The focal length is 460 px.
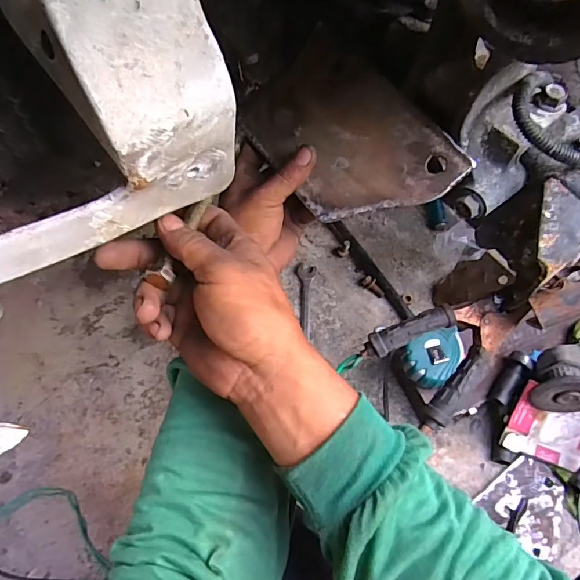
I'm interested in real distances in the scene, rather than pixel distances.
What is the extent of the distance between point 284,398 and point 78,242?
13.9 centimetres

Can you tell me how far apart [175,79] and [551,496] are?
733mm

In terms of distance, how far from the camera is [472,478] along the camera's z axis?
0.67m

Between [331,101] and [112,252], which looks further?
[331,101]

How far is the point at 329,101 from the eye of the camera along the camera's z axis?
1.290 ft

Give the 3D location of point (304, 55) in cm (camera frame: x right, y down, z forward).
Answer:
(1.3, -21.1, 41.0)

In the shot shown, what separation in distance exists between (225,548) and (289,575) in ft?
0.26

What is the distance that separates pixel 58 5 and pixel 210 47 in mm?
59

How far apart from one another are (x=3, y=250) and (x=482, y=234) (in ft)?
1.23

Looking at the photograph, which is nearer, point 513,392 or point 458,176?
point 458,176

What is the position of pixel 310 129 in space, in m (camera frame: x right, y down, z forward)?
(0.017, -0.140, 0.395)

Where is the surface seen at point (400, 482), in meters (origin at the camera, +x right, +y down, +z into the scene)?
(0.060, 0.104, 0.246)

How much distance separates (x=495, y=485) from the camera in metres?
0.66

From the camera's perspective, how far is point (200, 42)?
0.20 meters

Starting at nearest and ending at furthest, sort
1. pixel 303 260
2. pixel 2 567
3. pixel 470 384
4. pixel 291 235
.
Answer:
pixel 470 384 < pixel 291 235 < pixel 2 567 < pixel 303 260

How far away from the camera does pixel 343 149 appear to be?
380 millimetres

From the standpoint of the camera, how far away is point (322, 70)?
0.40 m

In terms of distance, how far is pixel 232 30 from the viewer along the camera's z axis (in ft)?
1.67

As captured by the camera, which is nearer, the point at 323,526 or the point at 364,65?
the point at 323,526

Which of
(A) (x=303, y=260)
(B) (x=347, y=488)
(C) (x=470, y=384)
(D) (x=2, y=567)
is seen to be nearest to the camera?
(B) (x=347, y=488)

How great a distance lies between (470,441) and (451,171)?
1.625ft

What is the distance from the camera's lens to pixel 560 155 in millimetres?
326

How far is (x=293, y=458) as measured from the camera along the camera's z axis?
0.26 metres
